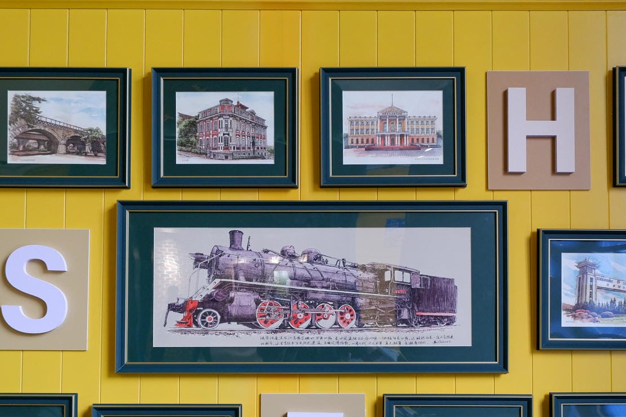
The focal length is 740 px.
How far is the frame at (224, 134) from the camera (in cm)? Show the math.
Edges: (152, 127), (297, 127)
Actual size ≈ 39.7 cm
Apparent size = 297 - 152 = 145 px
Distance = focal length * actual size / apparent size = 740 * 39.7 / 145 = 202.6 cm
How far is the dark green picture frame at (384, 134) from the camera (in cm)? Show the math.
Edges: (320, 126), (465, 126)
Actual size ≈ 35.2 cm
Apparent size = 465 - 320 = 145 px
Distance = focal length * actual size / apparent size = 740 * 35.2 / 145 = 179.6 cm
